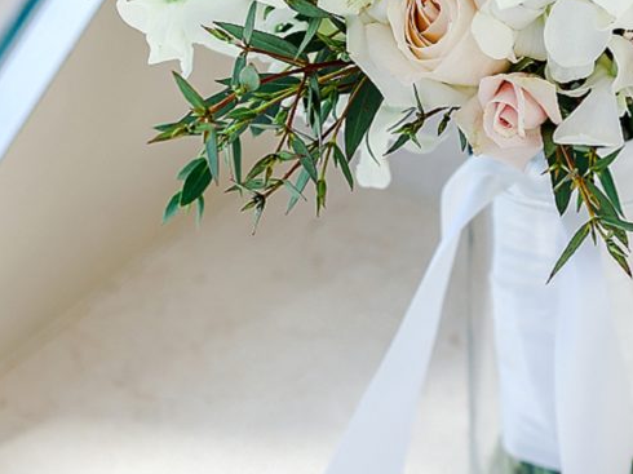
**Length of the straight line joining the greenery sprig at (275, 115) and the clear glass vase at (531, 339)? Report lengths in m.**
0.186 meters

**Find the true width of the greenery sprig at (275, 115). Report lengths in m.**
0.071 meters

